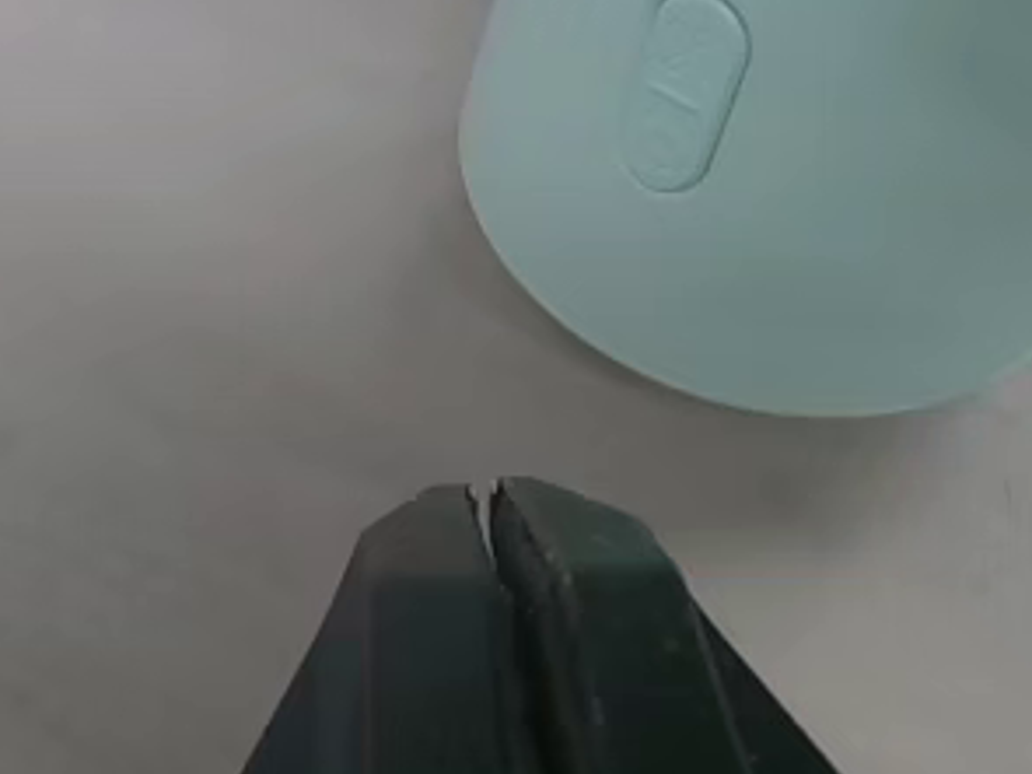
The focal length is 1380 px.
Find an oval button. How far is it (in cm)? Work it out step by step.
Pixel: (701, 43)
Edge pixels: (634, 75), (727, 106)
Span in the image = sqrt((727 - 634)^2 + (106 - 75)^2) = 98 px
Physical span: about 1.0 cm
Distance from the camera = focal length * physical span / span in the image = 1380 * 1.0 / 98 = 14.1 cm
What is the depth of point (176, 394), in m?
0.17
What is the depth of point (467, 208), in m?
0.20
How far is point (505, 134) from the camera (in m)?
0.17
